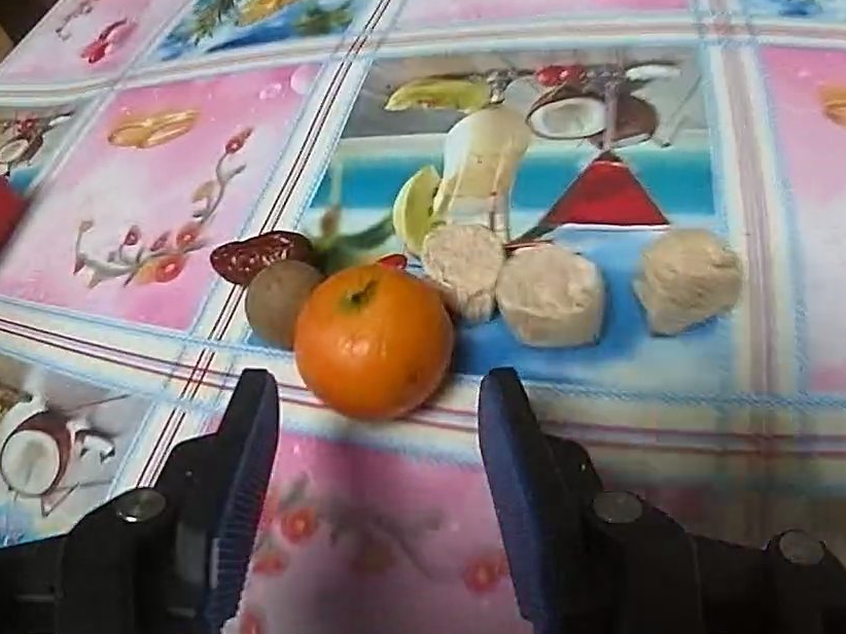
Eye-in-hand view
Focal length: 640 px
distance from camera to the orange at [373, 329] in inches? No need to be exact.
5 inches
In this image, is the orange at [373, 329] narrower than 0.7 inches? (yes/no)
No
